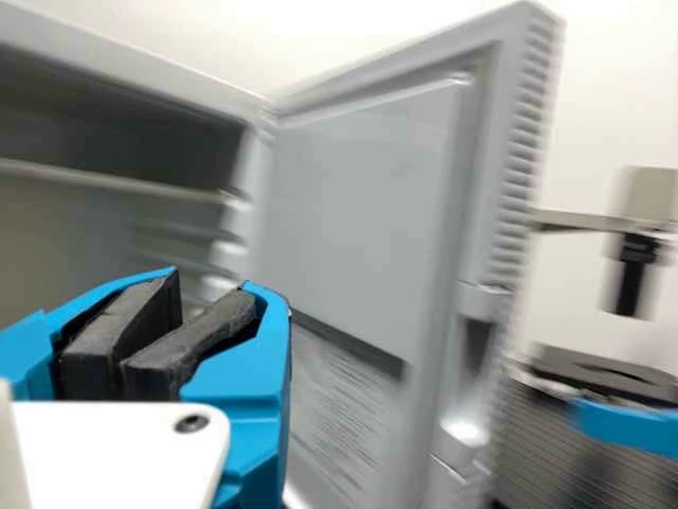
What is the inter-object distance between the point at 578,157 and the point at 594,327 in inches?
12.20

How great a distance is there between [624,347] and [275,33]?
779mm

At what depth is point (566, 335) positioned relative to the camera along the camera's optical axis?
90.8 cm

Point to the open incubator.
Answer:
(127, 223)

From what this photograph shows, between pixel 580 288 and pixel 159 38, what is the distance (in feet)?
2.629

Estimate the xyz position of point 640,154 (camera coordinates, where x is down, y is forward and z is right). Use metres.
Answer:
(-0.170, 0.836, 0.531)

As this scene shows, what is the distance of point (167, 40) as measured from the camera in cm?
51.0

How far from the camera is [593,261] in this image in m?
0.875

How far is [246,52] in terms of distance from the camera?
55.2 cm

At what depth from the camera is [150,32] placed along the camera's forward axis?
501 mm

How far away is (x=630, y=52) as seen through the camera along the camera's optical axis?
818 mm

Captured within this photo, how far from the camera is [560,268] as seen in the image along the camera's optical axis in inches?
35.66

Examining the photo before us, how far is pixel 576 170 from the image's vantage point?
0.847 m

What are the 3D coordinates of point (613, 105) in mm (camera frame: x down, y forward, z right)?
(-252, 828, 479)

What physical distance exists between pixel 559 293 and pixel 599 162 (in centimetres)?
24.7
